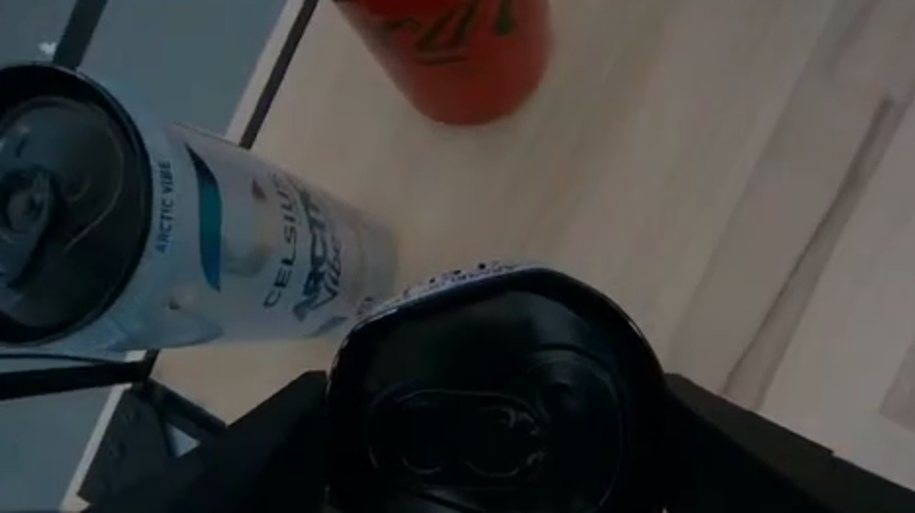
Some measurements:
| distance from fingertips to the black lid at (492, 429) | 1.1 centimeters |
